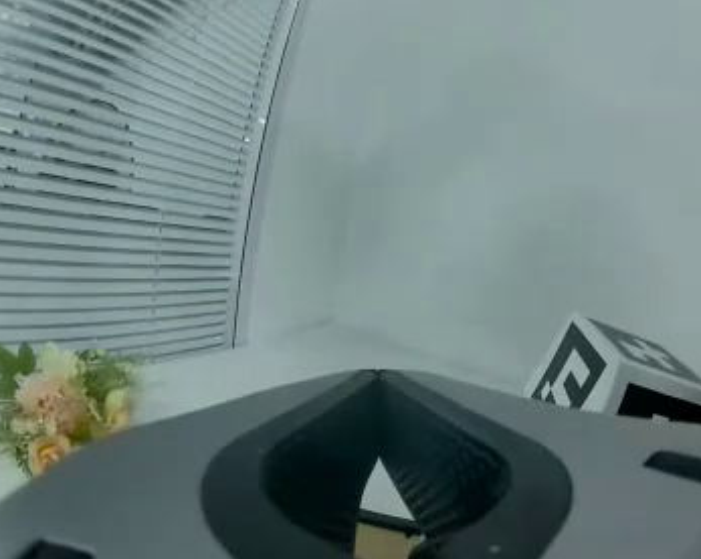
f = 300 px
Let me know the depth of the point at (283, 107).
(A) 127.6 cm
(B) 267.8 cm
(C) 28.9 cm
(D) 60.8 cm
(D)

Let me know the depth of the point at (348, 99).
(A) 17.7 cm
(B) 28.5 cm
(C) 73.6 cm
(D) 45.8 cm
(C)

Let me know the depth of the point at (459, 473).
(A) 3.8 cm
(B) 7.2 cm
(B)

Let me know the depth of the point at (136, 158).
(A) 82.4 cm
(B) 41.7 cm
(B)

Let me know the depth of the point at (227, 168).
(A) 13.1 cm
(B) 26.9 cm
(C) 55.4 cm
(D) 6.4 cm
(C)

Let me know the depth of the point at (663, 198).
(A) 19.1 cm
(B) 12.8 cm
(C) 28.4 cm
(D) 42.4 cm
(D)

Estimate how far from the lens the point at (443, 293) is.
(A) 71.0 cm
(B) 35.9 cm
(A)

